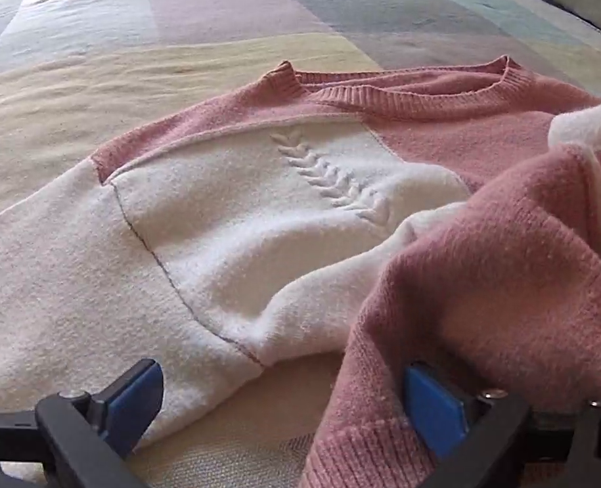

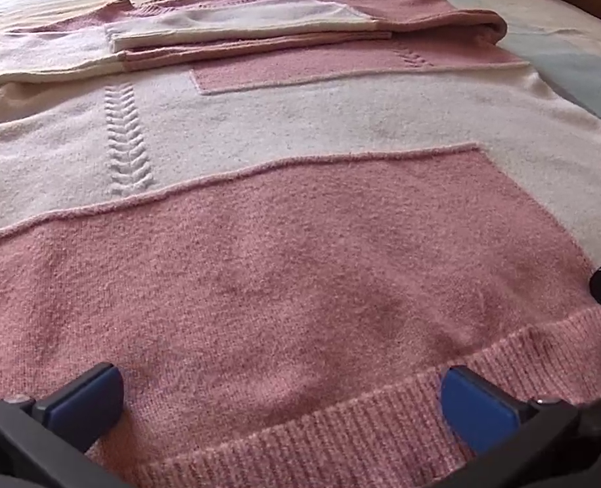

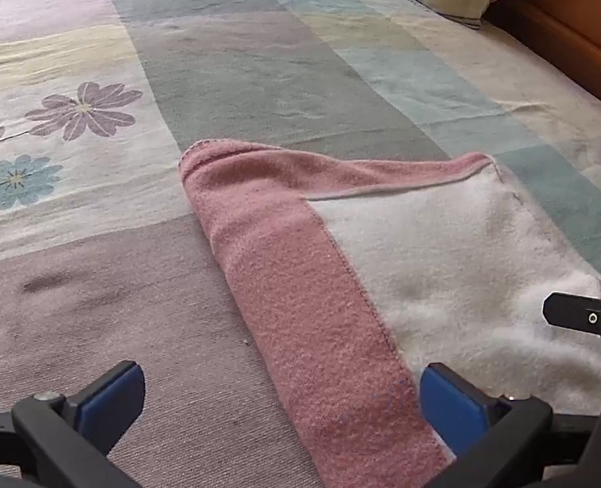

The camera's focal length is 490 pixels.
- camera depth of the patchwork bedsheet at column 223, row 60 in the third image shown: 50.9 cm.
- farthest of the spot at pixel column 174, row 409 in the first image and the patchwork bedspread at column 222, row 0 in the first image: The patchwork bedspread at column 222, row 0 in the first image.
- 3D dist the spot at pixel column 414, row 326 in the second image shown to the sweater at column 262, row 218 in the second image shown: 8.0 cm.
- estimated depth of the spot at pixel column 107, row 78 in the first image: 37.5 cm.
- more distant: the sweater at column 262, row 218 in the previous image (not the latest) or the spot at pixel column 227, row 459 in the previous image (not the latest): The sweater at column 262, row 218 in the previous image (not the latest).
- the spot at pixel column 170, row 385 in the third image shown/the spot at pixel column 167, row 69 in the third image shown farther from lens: The spot at pixel column 167, row 69 in the third image shown.
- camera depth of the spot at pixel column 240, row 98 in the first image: 32.2 cm.
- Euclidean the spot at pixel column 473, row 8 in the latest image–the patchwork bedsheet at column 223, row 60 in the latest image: 54.2 cm.
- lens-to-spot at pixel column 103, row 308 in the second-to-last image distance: 17.4 cm.
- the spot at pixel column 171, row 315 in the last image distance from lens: 27.1 cm.
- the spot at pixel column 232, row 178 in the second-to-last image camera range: 23.2 cm.
